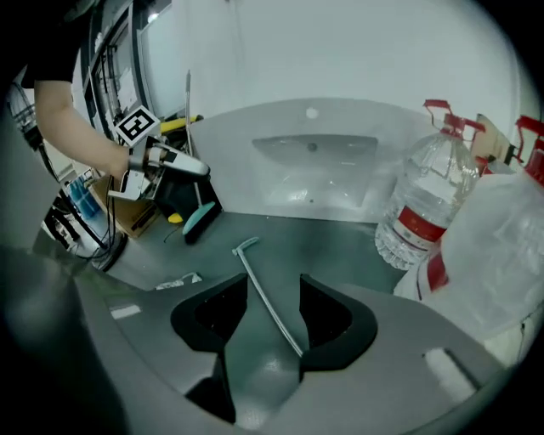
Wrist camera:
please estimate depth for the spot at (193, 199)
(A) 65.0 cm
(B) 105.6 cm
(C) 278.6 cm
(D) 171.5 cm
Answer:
A
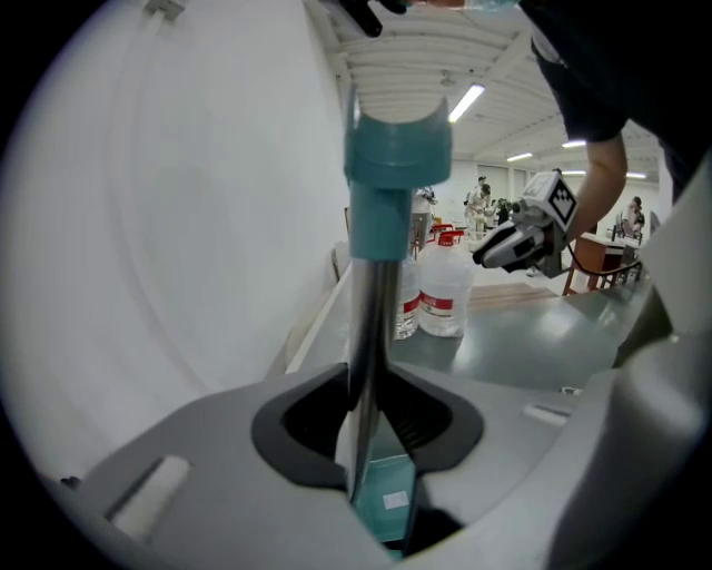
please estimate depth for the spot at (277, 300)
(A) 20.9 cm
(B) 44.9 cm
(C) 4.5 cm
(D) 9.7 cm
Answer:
B
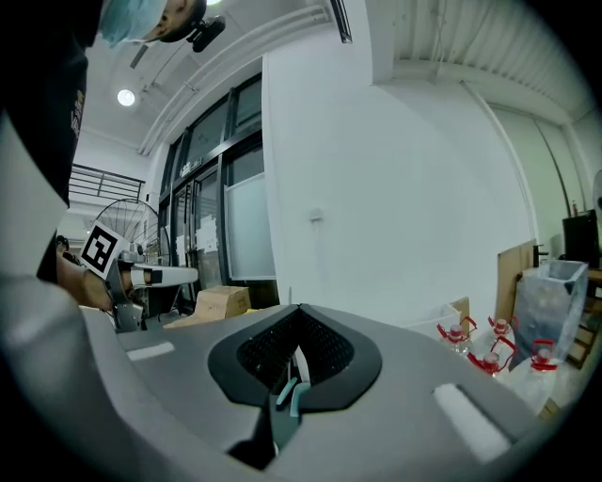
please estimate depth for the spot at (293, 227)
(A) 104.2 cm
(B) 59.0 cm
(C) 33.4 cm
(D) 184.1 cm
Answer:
A
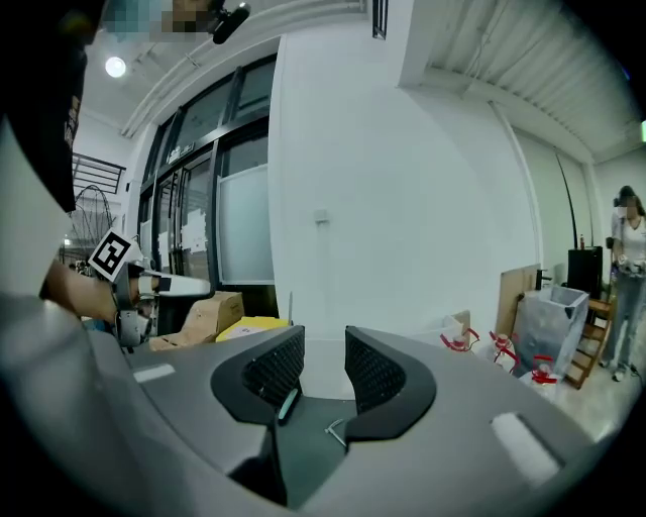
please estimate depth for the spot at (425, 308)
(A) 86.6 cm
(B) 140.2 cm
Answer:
A
